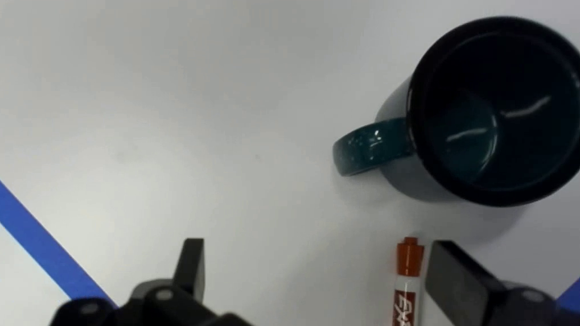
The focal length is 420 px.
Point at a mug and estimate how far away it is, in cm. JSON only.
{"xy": [484, 127], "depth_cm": 30.6}
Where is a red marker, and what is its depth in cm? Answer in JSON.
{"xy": [411, 251], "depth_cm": 30.8}
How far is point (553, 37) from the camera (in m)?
0.239
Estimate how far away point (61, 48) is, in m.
0.334
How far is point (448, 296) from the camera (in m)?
0.144
